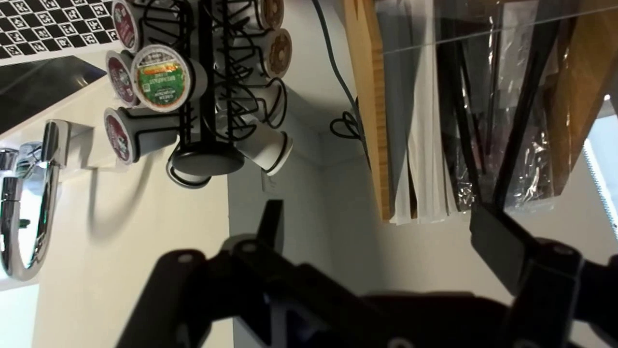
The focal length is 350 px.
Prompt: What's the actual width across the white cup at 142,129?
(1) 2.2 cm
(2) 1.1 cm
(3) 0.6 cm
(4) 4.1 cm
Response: 4

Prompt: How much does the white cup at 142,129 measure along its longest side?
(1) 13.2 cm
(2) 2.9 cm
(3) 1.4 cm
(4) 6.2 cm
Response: 4

